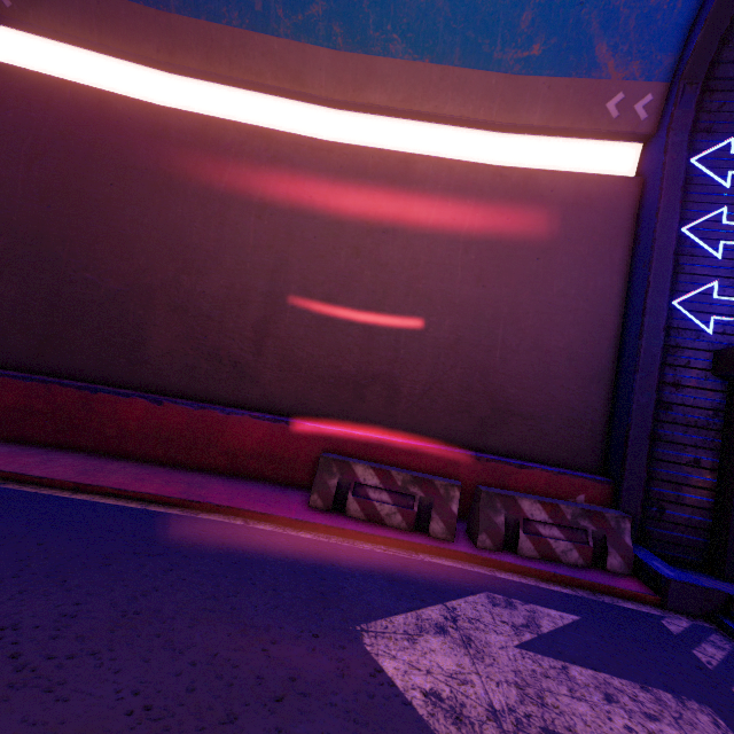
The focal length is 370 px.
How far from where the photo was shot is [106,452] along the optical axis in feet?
23.7

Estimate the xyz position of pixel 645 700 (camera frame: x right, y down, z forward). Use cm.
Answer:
(250, 299, 330)

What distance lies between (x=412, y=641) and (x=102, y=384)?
779 centimetres

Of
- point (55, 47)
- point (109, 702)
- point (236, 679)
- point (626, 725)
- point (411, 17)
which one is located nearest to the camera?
point (109, 702)

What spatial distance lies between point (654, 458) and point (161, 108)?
12.4m

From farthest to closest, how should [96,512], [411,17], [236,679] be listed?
[411,17] > [96,512] > [236,679]

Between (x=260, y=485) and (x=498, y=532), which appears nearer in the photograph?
(x=498, y=532)

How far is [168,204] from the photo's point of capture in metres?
8.11

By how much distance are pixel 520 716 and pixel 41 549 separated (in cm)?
489

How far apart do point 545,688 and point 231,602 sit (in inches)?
117

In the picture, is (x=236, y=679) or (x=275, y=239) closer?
(x=236, y=679)

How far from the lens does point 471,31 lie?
7.44 metres

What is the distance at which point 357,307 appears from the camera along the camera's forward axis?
26.7ft

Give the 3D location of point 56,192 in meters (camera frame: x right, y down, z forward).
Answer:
(-6.61, -3.73, 7.82)

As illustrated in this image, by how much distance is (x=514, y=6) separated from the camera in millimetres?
7121

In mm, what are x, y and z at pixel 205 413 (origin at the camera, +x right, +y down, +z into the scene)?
(-3243, 935, 7387)

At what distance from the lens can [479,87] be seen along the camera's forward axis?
25.6ft

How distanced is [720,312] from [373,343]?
6.58 metres

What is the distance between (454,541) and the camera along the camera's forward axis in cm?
591

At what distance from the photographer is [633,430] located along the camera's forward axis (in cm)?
671

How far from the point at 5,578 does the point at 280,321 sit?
5.77 metres

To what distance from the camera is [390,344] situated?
8.05 metres
